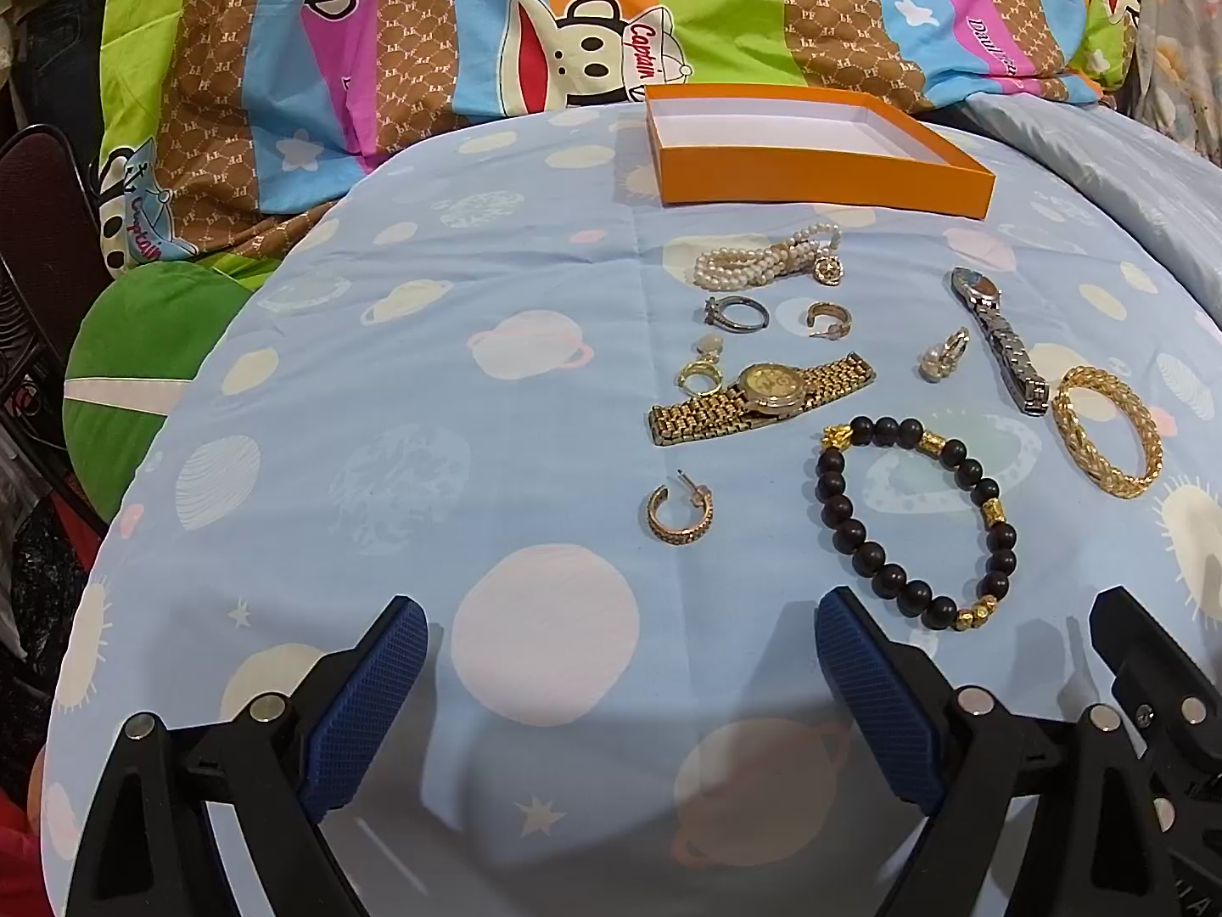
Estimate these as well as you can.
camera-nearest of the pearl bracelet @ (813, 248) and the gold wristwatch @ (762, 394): The gold wristwatch.
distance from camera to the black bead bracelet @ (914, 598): 4 in.
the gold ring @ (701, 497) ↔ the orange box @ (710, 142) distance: 12 in.
